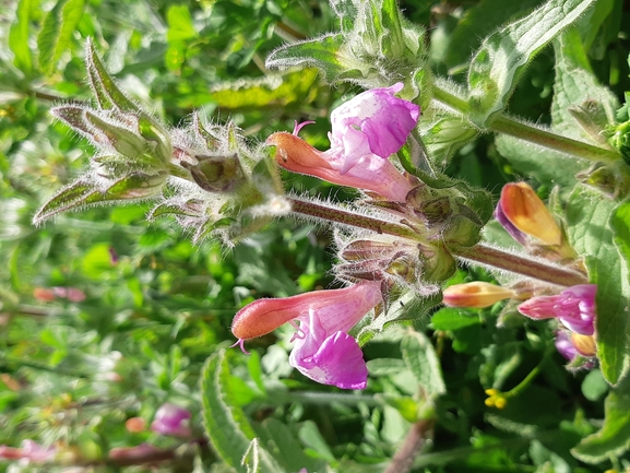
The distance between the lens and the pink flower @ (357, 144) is fifteen centimetres.
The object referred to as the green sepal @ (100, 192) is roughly two centimetres long.
